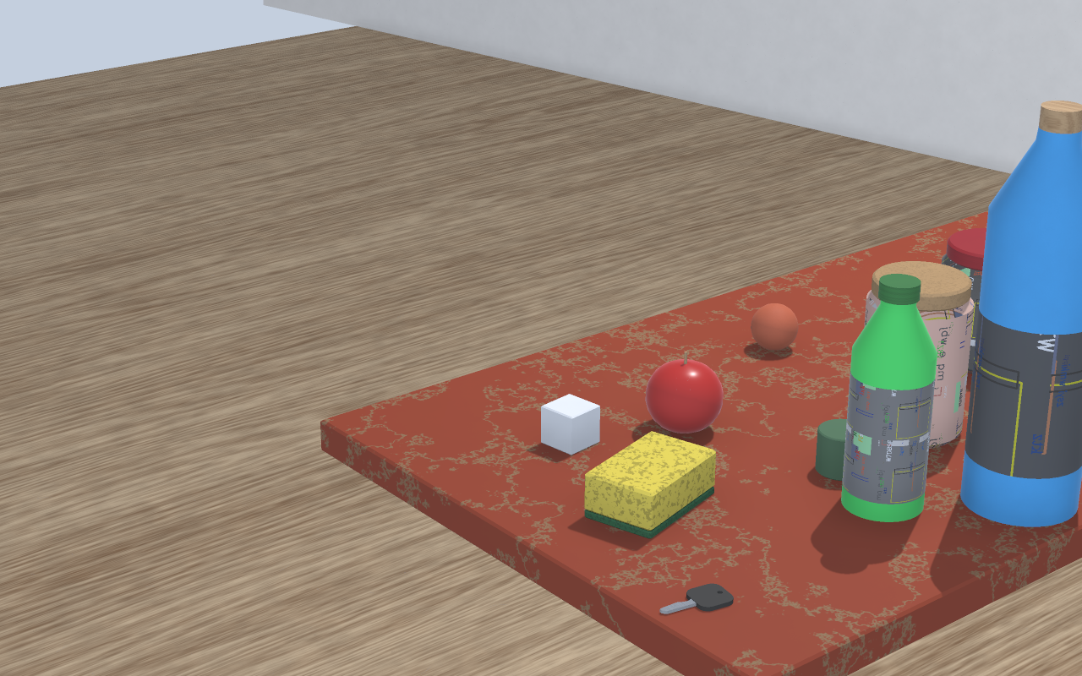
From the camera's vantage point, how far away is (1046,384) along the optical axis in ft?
4.50

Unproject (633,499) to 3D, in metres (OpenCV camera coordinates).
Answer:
(0.068, 0.119, 1.393)

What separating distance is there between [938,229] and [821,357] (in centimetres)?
39.1

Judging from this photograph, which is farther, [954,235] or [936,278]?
[954,235]

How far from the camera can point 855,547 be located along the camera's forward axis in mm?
1386

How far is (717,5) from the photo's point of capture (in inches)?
218.30

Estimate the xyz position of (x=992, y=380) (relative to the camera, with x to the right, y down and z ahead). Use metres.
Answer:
(0.331, 0.031, 1.391)

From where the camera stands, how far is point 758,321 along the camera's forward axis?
1709mm

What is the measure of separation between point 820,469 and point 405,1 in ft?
16.77

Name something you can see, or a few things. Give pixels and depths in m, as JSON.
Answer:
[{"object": "key", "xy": [702, 599], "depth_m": 1.310}, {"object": "bottle", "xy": [1030, 337], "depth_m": 1.361}]

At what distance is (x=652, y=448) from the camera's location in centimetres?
145.2

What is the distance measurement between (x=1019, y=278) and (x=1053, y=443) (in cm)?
13.1

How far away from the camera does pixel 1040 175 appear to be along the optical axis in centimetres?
133.6

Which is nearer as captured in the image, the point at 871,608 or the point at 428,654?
the point at 871,608

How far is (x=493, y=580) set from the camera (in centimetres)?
305.4

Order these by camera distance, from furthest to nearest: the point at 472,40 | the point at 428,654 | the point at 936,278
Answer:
the point at 472,40 → the point at 428,654 → the point at 936,278

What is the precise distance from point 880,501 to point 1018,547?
104 millimetres

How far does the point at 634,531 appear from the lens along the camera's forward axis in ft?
4.60
